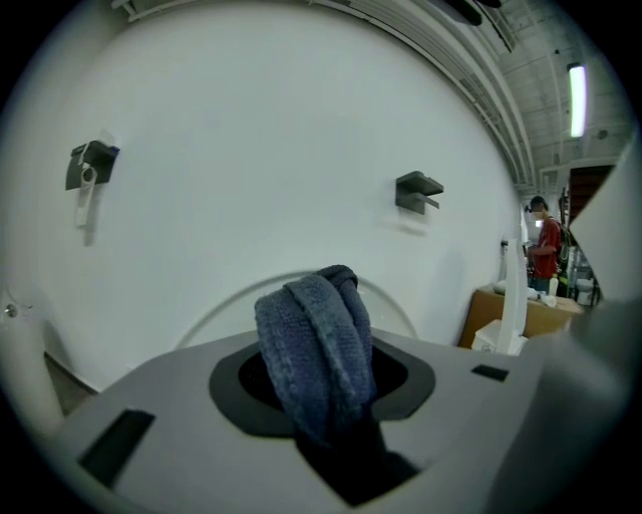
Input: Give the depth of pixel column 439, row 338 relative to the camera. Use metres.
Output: about 0.659 m
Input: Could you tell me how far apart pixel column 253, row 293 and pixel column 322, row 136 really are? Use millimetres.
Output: about 484 mm
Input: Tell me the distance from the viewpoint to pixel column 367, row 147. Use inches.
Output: about 16.9 in
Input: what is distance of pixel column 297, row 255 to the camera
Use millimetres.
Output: about 384 mm
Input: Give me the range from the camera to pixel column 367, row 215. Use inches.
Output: about 17.4 in
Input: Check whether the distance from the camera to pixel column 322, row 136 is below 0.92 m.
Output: yes
